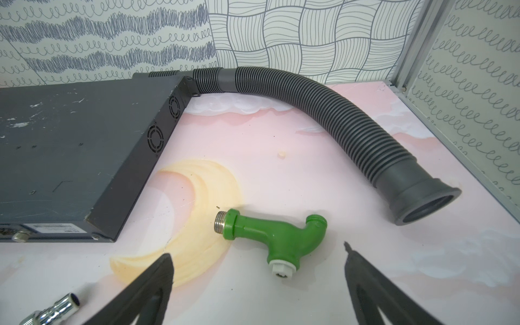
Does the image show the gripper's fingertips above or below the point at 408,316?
Above.
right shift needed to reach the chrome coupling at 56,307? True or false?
False.
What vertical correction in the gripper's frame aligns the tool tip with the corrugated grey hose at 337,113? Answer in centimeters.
Up: 3.2 cm.
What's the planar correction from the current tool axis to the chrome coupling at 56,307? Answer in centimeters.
Left: 16.1 cm, then down: 7.5 cm.
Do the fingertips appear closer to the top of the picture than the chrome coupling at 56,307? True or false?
True.
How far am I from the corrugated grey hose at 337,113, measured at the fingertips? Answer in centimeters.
Approx. 21.0 cm.
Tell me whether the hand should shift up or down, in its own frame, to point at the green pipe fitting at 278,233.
Down.
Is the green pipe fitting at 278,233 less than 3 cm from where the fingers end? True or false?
False.
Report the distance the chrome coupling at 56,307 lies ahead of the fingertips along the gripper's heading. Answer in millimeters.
Approx. 17 mm.
